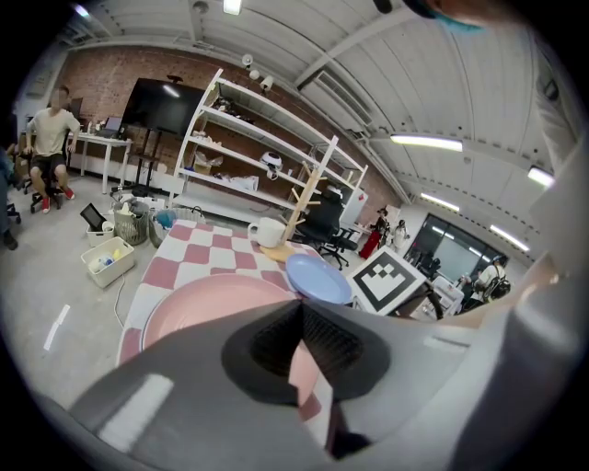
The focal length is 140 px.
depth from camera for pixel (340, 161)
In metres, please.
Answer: The depth of pixel (340, 161) is 2.73 meters.
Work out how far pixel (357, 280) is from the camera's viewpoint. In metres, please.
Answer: Relative to the camera, pixel (357, 280) sits at a depth of 0.15 meters.
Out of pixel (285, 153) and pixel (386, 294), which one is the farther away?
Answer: Comparing how far pixel (285, 153) and pixel (386, 294) are from the camera, the farther is pixel (285, 153).
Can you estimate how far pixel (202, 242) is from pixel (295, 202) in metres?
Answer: Pixel (295, 202) and pixel (202, 242) sit about 2.65 meters from each other.
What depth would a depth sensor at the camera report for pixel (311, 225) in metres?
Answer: In this image, the depth of pixel (311, 225) is roughly 2.27 meters.
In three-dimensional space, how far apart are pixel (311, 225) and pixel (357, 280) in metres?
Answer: The 3D distance between pixel (311, 225) and pixel (357, 280) comes to 2.14 meters.
